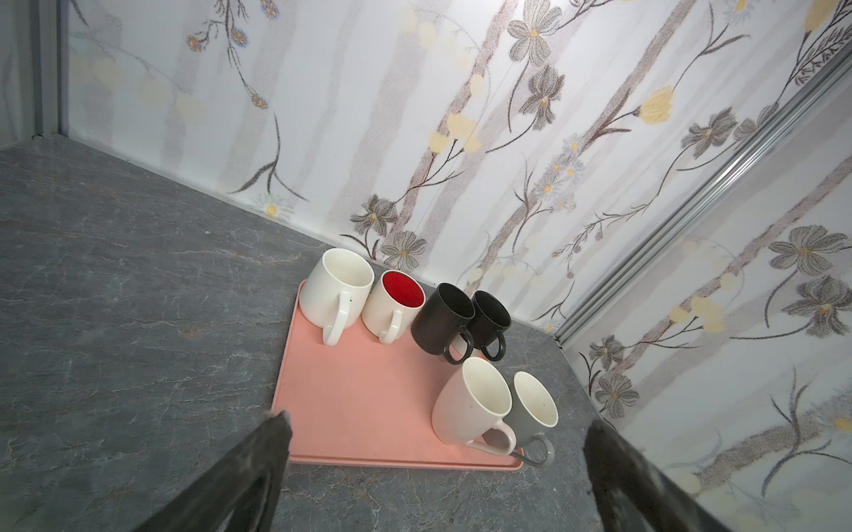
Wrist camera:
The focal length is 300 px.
Operator: would 30 cm of forward travel leave the gripper short of the tray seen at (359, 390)
Format: JSON
Robot: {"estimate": false}
Operator: how much to nudge the hand left or right for the tray
In centimeters, please. Format: JSON Use signs: + is right.
Robot: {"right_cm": -10.0}
